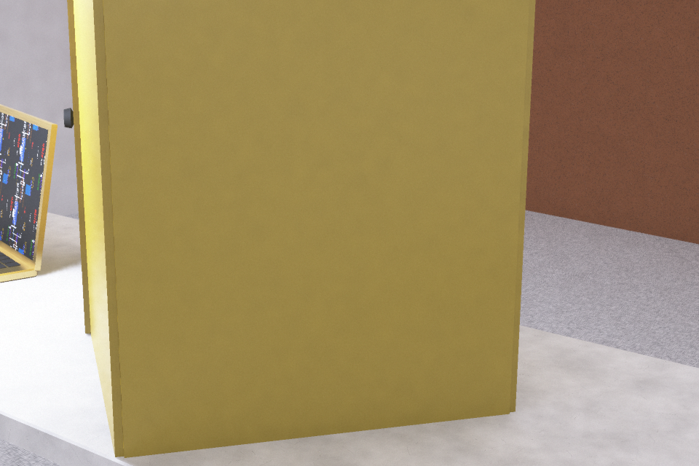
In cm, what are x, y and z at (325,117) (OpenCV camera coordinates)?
(-2.0, -9.7, 95.8)

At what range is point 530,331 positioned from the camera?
4.280ft

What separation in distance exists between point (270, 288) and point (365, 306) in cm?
8.9

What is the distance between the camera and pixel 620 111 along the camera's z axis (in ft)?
15.931

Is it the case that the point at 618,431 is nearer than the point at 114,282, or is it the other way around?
the point at 114,282

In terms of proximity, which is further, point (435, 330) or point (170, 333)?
point (435, 330)

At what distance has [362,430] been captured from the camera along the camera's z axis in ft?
3.418

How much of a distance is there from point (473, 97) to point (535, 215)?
4.263 metres

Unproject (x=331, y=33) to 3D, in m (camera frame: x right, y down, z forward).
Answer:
(-0.015, -0.164, 0.942)

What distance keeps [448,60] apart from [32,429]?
1.658 ft

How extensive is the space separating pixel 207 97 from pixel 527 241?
391.8 cm

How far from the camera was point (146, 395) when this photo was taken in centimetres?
97.5

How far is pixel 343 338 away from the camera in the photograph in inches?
39.90

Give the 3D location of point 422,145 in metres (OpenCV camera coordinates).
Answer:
(0.063, -0.076, 0.989)

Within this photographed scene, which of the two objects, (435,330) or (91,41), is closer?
(91,41)

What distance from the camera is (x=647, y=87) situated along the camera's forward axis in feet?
15.587

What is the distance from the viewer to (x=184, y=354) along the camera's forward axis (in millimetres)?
976

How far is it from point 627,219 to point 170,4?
424.9 centimetres

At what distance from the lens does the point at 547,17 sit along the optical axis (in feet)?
16.443

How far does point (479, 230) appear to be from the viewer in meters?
1.024

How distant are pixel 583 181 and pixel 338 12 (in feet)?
13.894
